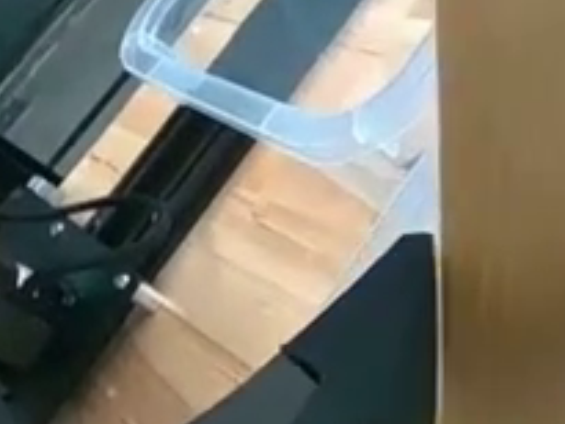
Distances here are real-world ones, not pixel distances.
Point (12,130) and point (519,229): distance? 347.2 cm
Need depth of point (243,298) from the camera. 48.9 cm
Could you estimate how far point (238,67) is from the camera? 59.5 cm
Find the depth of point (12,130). 341.4 cm
